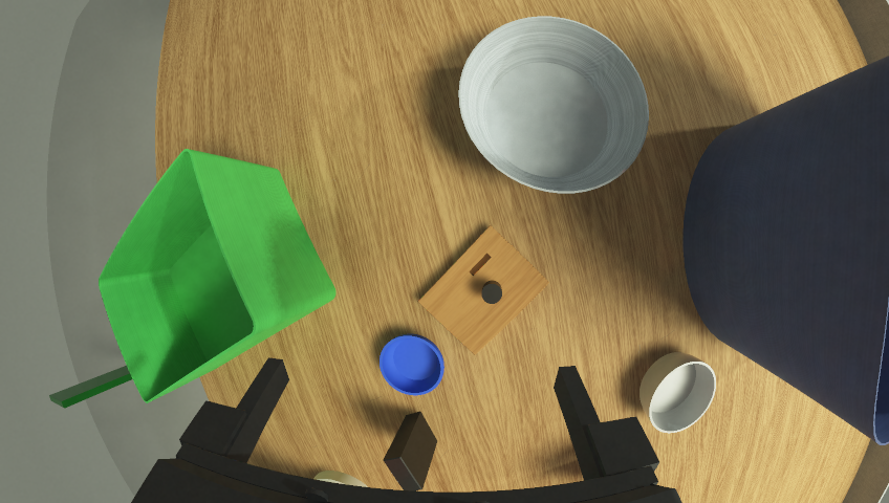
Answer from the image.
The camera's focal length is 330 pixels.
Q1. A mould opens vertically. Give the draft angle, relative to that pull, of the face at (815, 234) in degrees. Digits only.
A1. 1

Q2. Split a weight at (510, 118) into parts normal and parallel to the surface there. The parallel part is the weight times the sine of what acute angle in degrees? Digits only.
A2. 0

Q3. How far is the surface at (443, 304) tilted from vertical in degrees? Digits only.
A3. 90

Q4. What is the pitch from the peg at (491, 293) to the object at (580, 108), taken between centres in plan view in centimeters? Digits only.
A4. 15

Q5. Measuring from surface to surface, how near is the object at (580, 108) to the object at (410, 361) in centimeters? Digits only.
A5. 15

